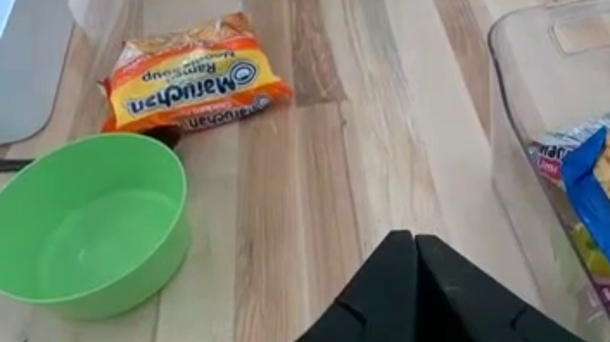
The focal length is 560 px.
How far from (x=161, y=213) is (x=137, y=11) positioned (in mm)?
264

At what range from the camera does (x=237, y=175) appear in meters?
0.396

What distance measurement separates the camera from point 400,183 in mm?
368

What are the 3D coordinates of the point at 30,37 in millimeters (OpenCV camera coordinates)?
(-209, -103, 450)

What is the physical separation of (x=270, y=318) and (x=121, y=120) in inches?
7.59

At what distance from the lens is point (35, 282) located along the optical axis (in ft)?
1.168

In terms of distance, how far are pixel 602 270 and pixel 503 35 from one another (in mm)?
139

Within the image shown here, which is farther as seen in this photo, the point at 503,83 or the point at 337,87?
the point at 337,87

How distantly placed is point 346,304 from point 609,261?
0.174 m

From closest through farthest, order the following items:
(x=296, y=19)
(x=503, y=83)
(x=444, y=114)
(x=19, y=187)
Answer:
(x=503, y=83), (x=19, y=187), (x=444, y=114), (x=296, y=19)

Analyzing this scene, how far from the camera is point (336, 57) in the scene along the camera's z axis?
1.521ft

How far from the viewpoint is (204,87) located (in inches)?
16.55

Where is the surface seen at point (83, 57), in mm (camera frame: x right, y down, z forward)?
(-195, -101, 518)

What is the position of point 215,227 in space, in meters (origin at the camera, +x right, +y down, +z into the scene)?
(-0.057, 0.036, 0.370)

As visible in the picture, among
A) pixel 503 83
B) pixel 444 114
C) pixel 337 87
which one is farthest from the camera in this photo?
pixel 337 87

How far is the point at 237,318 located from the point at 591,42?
263 mm

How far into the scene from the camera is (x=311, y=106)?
0.430 meters

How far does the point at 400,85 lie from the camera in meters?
0.430

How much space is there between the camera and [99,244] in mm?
373

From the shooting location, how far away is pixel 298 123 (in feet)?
1.378

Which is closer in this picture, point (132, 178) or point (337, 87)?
point (132, 178)

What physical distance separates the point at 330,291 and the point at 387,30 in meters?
0.250
